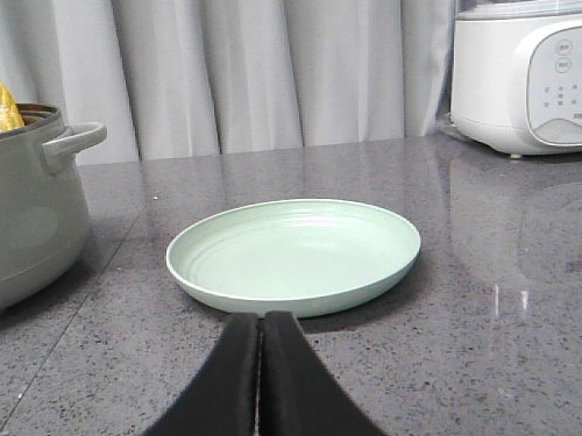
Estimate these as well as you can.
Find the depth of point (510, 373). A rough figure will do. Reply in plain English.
I'd estimate 13 inches.
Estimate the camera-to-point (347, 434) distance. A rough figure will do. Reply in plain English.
It's 3 inches away.
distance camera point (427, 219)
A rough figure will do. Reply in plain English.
22 inches.
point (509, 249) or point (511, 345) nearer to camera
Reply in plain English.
It looks like point (511, 345) is nearer.
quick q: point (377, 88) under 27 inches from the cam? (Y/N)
N.
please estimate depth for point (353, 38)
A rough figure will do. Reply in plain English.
About 33 inches.
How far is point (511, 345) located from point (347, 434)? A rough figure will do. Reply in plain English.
approx 12 inches
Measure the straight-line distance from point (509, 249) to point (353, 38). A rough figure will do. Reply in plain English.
It's about 18 inches.
